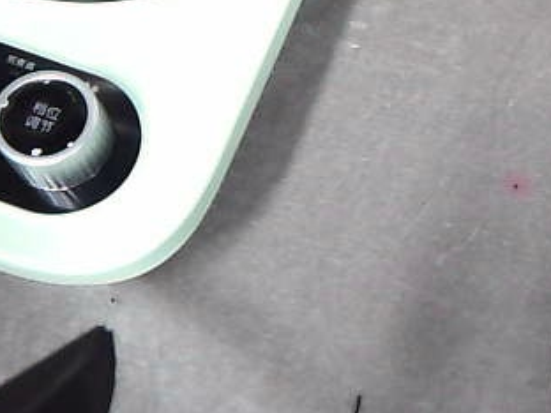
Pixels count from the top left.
Can you tell how far the spot at (253, 73) is from the camera? In cm, please. Just the number.
27.7
What's the length of the vector from the spot at (410, 11) to the spot at (253, 73)? In cm, please. Just the number.
10.4
Give me the difference in range between the spot at (99, 307) and the spot at (133, 232), the first being farther. In cm, please. Just the number.
4.8
How far is the spot at (165, 219) from me, looking through this camera? In cm, please. Just the number.
26.0
Which is closer to the camera if you compare the spot at (170, 364) and the spot at (410, 11)?
spot at (170, 364)
Checking: how far is the spot at (239, 302) from my camera right now? In cm, please. Just the number.
30.6
In three-dimensional space, how far apart are the spot at (239, 302) and the spot at (99, 307)? In cm, please. Just the number.
5.2
